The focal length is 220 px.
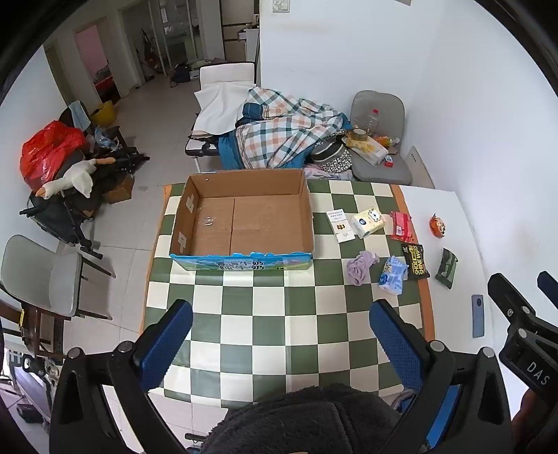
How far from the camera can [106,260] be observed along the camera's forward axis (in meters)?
1.293

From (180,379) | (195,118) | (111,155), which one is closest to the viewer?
(180,379)

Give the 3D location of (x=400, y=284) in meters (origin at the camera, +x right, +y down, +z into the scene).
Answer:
(0.320, 0.125, 0.500)

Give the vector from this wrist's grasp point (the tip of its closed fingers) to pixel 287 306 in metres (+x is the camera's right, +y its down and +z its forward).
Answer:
(0.018, 0.138, 0.386)

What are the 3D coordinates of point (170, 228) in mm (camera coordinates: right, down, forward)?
(-348, -28, 610)

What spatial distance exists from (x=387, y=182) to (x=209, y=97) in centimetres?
128.1

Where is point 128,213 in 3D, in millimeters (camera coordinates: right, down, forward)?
(-1311, -205, 1489)

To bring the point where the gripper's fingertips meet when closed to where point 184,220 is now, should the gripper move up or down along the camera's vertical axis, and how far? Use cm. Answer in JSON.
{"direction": "up", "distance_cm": 8.2}

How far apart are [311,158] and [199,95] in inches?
35.94

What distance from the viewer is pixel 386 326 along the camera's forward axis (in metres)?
0.092

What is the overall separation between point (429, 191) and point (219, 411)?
59.45 inches

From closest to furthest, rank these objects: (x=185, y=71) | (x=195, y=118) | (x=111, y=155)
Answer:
(x=111, y=155) < (x=195, y=118) < (x=185, y=71)

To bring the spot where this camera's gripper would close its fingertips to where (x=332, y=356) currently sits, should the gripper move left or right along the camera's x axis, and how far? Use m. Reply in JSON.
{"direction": "right", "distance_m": 0.128}

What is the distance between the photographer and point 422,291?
528mm

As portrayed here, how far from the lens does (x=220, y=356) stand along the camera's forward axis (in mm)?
453

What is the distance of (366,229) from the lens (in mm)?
572

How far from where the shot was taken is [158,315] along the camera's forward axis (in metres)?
0.490

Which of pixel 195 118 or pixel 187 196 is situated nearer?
pixel 187 196

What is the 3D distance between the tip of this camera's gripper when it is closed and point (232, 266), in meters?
0.401

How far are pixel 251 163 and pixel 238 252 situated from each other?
776 mm

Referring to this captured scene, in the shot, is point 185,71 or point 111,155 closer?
point 111,155

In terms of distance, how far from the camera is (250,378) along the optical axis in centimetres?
43.1

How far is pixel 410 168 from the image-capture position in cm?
115.0

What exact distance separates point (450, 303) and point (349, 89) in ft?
4.100

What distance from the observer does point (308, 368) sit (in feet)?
1.457

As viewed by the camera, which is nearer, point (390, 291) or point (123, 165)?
point (390, 291)

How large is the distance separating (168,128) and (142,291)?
6.143ft
